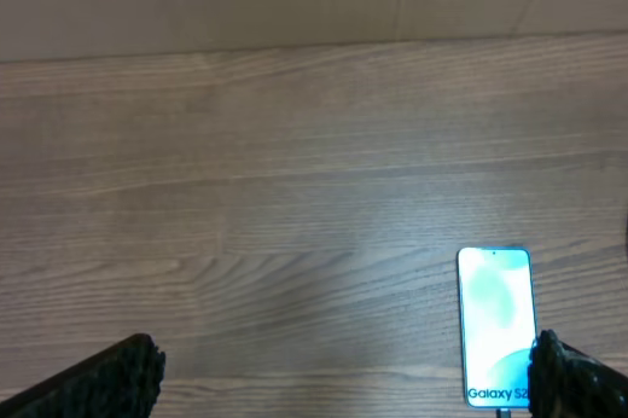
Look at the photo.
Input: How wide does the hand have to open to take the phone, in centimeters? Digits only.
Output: 7.4
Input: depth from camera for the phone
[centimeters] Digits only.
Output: 41.1
